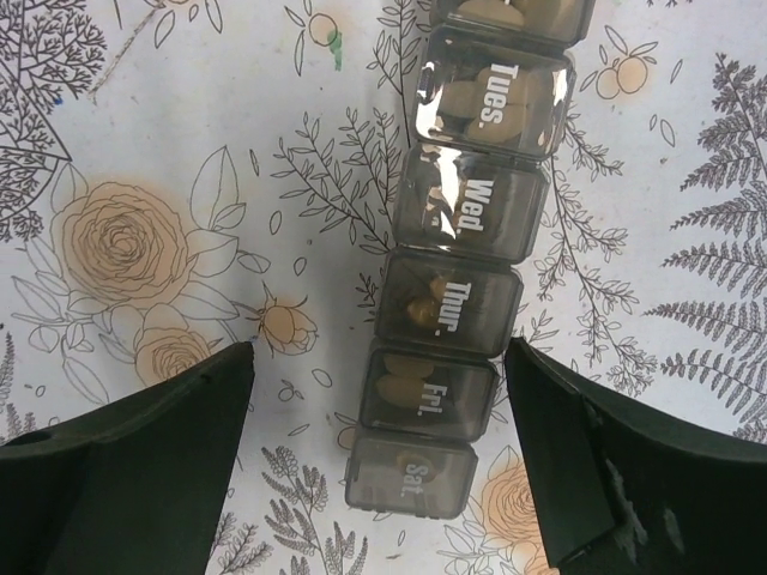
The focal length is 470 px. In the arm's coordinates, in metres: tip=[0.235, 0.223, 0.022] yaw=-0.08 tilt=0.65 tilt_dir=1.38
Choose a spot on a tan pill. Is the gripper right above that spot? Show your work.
Tan pill: at (400, 365)
Going straight down, the gripper lands at: (379, 353)
Error right in the image: about 0.006 m
Error up in the image: about 0.001 m
Image right, in the arm's axes = (cos(yaw), sin(yaw)) = (cos(-0.08), sin(-0.08)) = (0.997, -0.080)
Image up, in the arm's axes = (-sin(yaw), cos(yaw)) = (0.080, 0.997)
Move = error right * image right + error up * image up = 0.006 * (0.997, -0.080) + 0.001 * (0.080, 0.997) = (0.006, 0.001) m
Goal = tip + move = (0.235, 0.223) + (0.006, 0.001) = (0.241, 0.224) m
Distance to move = sqrt(0.006^2 + 0.001^2) = 0.006 m
Lined up (within 0.02 m)? 0.006 < 0.02, so yes
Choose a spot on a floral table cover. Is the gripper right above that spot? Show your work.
Floral table cover: at (200, 150)
Going straight down, the gripper lands at: (379, 353)
Error right in the image: about -0.052 m
Error up in the image: about 0.062 m
Image right, in the arm's axes = (cos(yaw), sin(yaw)) = (cos(-0.08), sin(-0.08)) = (0.997, -0.080)
Image up, in the arm's axes = (-sin(yaw), cos(yaw)) = (0.080, 0.997)
Move = error right * image right + error up * image up = -0.052 * (0.997, -0.080) + 0.062 * (0.080, 0.997) = (-0.047, 0.066) m
Goal = tip + move = (0.235, 0.223) + (-0.047, 0.066) = (0.188, 0.289) m
Distance to move = sqrt((-0.047)^2 + 0.066^2) = 0.081 m
Lined up (within 0.02 m)? 0.081 >= 0.02, so no
